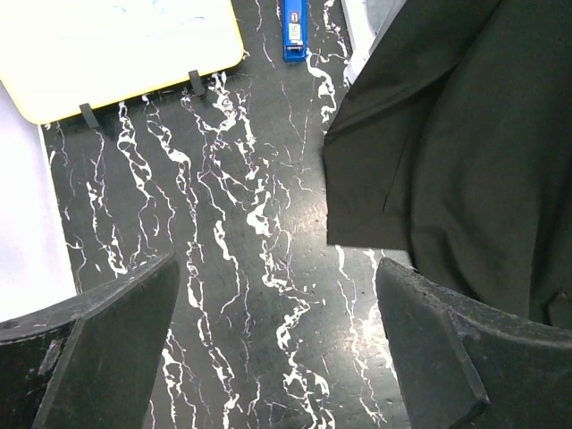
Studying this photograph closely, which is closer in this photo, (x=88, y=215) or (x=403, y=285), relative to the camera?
(x=403, y=285)

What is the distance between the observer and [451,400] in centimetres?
8.1

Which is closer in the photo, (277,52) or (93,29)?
(93,29)

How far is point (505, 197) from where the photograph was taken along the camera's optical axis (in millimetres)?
398

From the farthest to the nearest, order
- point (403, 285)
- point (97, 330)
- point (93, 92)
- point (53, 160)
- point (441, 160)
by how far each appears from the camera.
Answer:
1. point (53, 160)
2. point (93, 92)
3. point (441, 160)
4. point (403, 285)
5. point (97, 330)

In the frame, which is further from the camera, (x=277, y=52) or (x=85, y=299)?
(x=277, y=52)

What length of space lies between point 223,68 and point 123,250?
27.4 centimetres

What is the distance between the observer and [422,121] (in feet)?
1.430

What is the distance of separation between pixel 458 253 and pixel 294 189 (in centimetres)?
21.5

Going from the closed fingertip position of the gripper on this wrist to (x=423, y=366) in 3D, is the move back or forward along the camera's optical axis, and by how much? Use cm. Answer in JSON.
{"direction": "back", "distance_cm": 5.2}

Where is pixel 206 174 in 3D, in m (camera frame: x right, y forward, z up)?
(-0.097, 0.468, 0.056)

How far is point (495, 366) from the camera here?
6.5cm

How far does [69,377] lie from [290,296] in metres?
0.385

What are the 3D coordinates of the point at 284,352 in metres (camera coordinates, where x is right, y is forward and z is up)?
(0.007, 0.439, -0.171)

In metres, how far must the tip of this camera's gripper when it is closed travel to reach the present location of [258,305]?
0.313

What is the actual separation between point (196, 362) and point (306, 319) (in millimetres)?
150

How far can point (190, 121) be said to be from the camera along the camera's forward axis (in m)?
0.477

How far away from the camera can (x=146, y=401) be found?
0.114m

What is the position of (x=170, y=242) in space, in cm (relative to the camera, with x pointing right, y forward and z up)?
(-14.3, 46.0, -3.4)

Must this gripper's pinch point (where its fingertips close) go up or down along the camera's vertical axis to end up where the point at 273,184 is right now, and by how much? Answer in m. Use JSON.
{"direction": "up", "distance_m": 0.061}

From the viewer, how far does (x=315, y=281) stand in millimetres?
447

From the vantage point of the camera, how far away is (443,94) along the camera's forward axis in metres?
0.398

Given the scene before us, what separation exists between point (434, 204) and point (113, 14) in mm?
450

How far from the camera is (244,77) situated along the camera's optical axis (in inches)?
18.95

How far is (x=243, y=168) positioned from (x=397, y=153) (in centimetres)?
19.8

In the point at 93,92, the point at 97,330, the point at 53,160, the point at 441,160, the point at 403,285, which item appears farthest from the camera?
the point at 53,160

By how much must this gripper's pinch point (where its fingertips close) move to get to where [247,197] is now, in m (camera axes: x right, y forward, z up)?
(-0.041, 0.313, 0.045)
